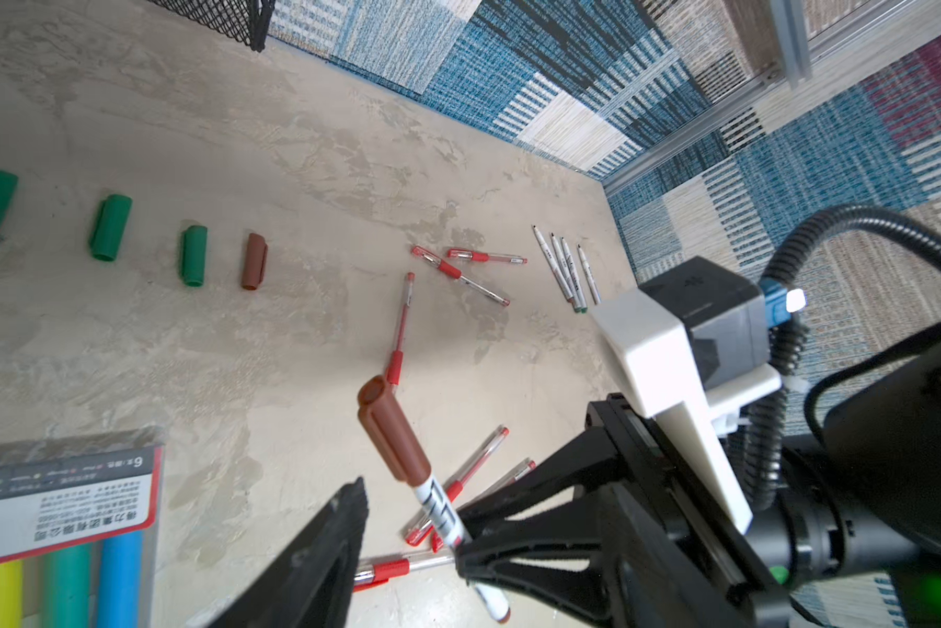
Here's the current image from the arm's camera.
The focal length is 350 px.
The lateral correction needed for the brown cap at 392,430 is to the left.
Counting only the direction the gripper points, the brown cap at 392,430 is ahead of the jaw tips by 0.9 inches.
